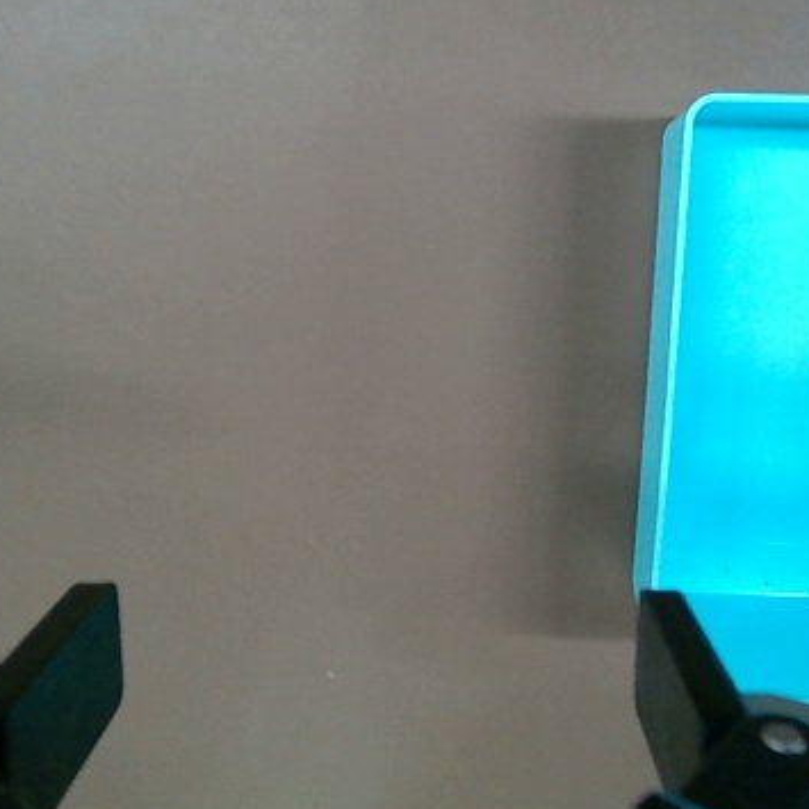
Question: right of the claw: the bin at pixel x=662, y=425?
Answer: Yes

Question: How much further along its pointing direction must the tool tip go to reach the level of the bin at pixel x=662, y=425? [millimetres] A rough figure will do.
Answer: 296

